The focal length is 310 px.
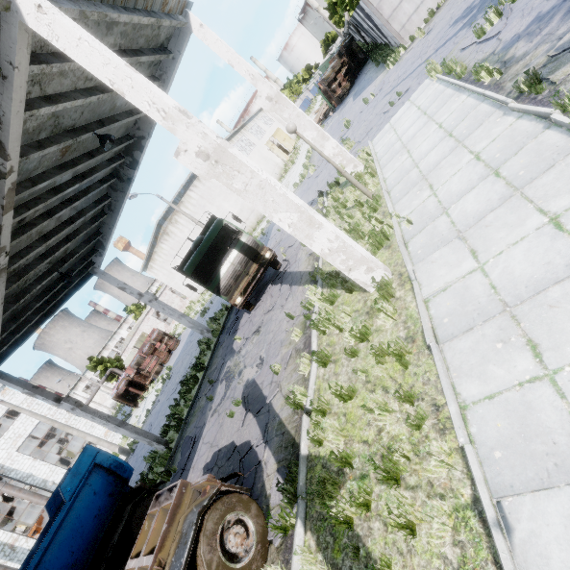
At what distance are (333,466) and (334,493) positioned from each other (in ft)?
1.54

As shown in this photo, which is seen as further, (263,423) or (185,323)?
(185,323)

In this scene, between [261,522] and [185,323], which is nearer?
[261,522]

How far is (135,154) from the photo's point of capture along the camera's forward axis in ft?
42.2

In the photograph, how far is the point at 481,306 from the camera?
4375 mm

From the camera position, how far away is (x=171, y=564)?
446 centimetres

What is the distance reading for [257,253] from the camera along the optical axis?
1313 cm

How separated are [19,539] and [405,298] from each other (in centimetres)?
3169

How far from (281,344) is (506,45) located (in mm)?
10067

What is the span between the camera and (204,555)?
14.6 feet

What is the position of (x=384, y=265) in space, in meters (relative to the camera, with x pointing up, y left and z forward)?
(0.41, -2.14, 6.73)

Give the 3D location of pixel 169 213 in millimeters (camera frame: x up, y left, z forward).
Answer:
(7630, 12483, 33254)

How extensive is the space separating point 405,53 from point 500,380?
21.5 meters

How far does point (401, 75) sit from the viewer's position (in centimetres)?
1630

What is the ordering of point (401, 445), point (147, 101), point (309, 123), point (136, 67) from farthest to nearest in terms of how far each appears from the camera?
1. point (309, 123)
2. point (136, 67)
3. point (147, 101)
4. point (401, 445)

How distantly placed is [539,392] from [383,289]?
11.0 ft

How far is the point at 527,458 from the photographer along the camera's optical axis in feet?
9.72

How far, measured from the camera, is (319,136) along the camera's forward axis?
11.6m

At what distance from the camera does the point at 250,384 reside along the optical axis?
984cm

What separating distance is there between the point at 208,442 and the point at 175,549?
5.58 meters

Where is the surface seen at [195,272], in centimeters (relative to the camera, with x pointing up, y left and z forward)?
(58, 429, 1467)

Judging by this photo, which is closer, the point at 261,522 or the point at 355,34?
the point at 261,522

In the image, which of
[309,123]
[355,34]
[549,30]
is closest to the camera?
[549,30]
